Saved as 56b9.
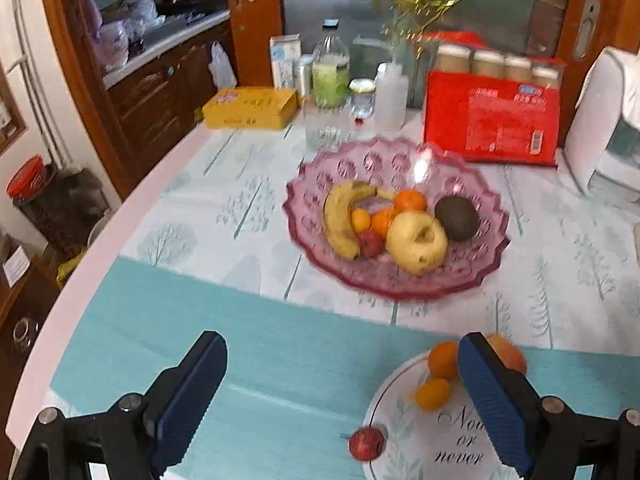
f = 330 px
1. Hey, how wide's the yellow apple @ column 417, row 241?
0.072 m
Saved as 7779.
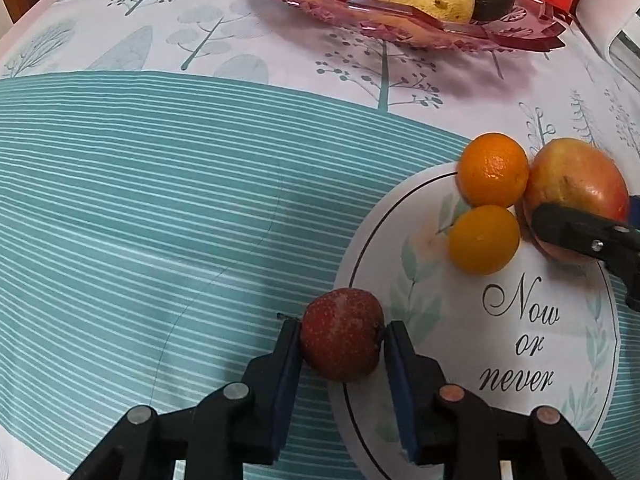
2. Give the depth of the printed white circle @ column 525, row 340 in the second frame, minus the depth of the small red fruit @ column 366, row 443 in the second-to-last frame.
-0.102 m
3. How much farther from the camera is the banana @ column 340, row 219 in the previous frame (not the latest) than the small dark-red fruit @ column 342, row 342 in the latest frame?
0.283 m
